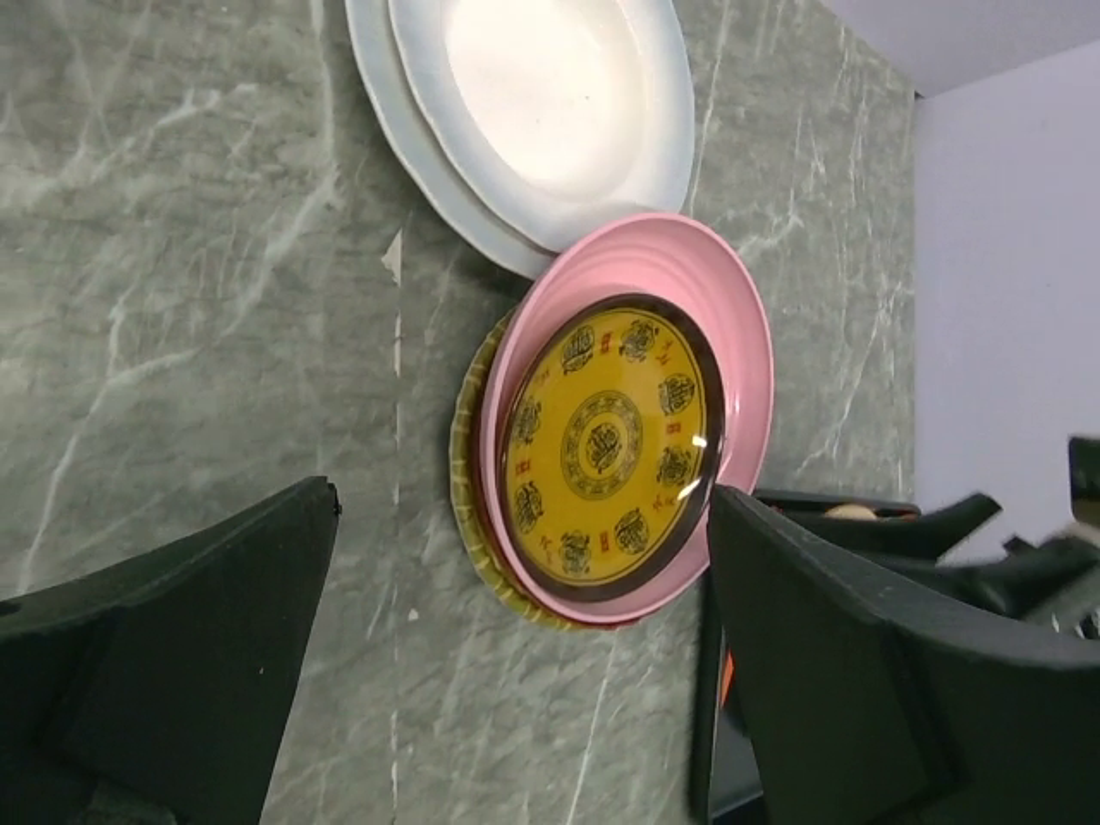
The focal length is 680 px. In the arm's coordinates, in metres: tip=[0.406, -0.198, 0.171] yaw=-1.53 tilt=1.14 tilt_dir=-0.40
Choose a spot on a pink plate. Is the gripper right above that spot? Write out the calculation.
Pink plate: pixel (666, 256)
Where the gripper would land: (266, 482)
Error right in the image: about 0.165 m
Error up in the image: about 0.112 m
Image right, in the arm's axes = (cos(yaw), sin(yaw)) = (cos(-1.53), sin(-1.53)) = (0.041, -0.999)
Image up, in the arm's axes = (-sin(yaw), cos(yaw)) = (0.999, 0.041)
Move = error right * image right + error up * image up = 0.165 * (0.041, -0.999) + 0.112 * (0.999, 0.041) = (0.119, -0.160) m
Goal = tip + move = (0.406, -0.198) + (0.119, -0.160) = (0.525, -0.358) m
Distance to move = sqrt(0.119^2 + (-0.160)^2) = 0.199 m
Lined up (within 0.02 m)? 0.199 >= 0.02, so no
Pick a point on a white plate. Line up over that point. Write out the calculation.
White plate: pixel (556, 102)
Where the gripper would land: (266, 482)
Error right in the image: about 0.123 m
Error up in the image: about 0.192 m
Image right, in the arm's axes = (cos(yaw), sin(yaw)) = (cos(-1.53), sin(-1.53)) = (0.041, -0.999)
Image up, in the arm's axes = (-sin(yaw), cos(yaw)) = (0.999, 0.041)
Move = error right * image right + error up * image up = 0.123 * (0.041, -0.999) + 0.192 * (0.999, 0.041) = (0.197, -0.115) m
Goal = tip + move = (0.406, -0.198) + (0.197, -0.115) = (0.603, -0.313) m
Distance to move = sqrt(0.197^2 + (-0.115)^2) = 0.228 m
Lined up before moving (within 0.02 m)? 0.228 >= 0.02, so no
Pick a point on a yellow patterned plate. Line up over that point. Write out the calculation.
Yellow patterned plate: pixel (616, 416)
Where the gripper would land: (266, 482)
Error right in the image: about 0.155 m
Error up in the image: about 0.034 m
Image right, in the arm's axes = (cos(yaw), sin(yaw)) = (cos(-1.53), sin(-1.53)) = (0.041, -0.999)
Image up, in the arm's axes = (-sin(yaw), cos(yaw)) = (0.999, 0.041)
Move = error right * image right + error up * image up = 0.155 * (0.041, -0.999) + 0.034 * (0.999, 0.041) = (0.040, -0.153) m
Goal = tip + move = (0.406, -0.198) + (0.040, -0.153) = (0.446, -0.351) m
Distance to move = sqrt(0.040^2 + (-0.153)^2) = 0.158 m
Lined up before moving (within 0.02 m)? 0.158 >= 0.02, so no
